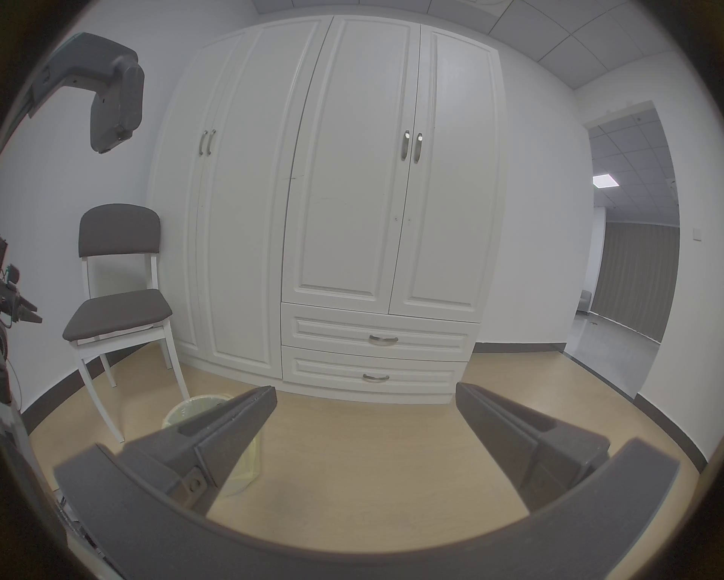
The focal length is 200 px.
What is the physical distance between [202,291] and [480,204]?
114.7cm

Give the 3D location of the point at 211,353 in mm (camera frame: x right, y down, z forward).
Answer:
(-702, 296, 752)

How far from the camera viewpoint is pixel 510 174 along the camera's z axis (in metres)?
1.024

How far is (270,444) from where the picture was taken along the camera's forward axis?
0.538 m

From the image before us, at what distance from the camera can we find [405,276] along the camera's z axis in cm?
67.7

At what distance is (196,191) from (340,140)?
23.59 inches

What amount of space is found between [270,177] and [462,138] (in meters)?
0.706

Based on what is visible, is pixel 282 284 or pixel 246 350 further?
pixel 246 350

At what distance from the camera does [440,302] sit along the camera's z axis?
0.701 metres

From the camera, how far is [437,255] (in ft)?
2.162

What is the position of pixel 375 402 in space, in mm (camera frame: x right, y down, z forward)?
(62, 511, 820)

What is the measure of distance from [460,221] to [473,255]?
135 mm

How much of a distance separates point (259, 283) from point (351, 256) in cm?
35.9

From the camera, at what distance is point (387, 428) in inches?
27.16

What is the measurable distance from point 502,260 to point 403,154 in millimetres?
1074

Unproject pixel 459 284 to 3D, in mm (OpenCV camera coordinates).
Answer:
(364, -23, 684)

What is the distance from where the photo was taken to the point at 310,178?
59.3 cm

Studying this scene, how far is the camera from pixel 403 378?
2.545 ft

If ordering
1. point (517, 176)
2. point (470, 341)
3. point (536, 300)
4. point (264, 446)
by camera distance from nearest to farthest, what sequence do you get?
point (264, 446) → point (470, 341) → point (517, 176) → point (536, 300)

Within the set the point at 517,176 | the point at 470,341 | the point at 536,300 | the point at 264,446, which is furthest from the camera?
the point at 536,300

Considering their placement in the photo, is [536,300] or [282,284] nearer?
[282,284]

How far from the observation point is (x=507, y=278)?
48.08 inches

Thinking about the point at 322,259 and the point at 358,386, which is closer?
the point at 322,259
